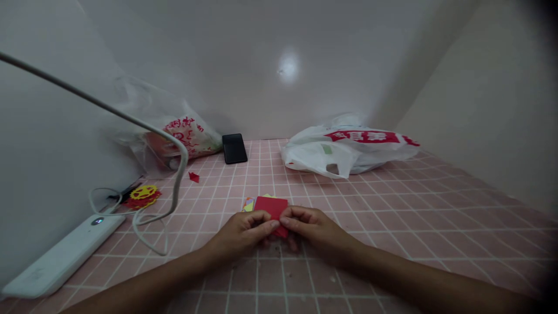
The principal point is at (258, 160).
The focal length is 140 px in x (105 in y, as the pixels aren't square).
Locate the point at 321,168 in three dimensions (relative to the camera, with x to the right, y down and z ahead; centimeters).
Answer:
(14.2, 2.5, 30.4)

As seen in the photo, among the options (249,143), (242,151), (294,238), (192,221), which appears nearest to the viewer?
(294,238)

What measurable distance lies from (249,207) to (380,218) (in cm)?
26.7

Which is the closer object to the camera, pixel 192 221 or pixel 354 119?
pixel 192 221

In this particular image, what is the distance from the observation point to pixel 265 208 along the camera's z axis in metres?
0.30

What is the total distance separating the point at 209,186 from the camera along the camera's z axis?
0.39 meters

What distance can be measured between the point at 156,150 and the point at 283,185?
387mm

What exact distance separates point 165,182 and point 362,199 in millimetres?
538

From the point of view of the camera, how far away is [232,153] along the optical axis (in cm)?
48.5

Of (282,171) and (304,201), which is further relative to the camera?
(282,171)

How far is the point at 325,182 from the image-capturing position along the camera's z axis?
36.5cm

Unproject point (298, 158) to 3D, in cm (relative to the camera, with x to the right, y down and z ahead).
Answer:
(9.5, -0.3, 31.7)

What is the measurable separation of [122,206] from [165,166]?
15.8 cm

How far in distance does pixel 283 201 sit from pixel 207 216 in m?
0.18

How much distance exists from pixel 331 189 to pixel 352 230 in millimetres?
116

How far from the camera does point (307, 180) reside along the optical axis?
0.38 m

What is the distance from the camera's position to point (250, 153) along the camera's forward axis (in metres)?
0.52

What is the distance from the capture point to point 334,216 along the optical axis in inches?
11.07

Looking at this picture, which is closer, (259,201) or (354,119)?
(259,201)

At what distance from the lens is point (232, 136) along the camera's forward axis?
534 mm

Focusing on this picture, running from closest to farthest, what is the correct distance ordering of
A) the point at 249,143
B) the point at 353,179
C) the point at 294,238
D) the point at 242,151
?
the point at 294,238
the point at 353,179
the point at 242,151
the point at 249,143

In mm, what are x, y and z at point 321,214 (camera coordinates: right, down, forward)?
(103, 117, 221)

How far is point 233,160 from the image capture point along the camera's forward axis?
473 mm
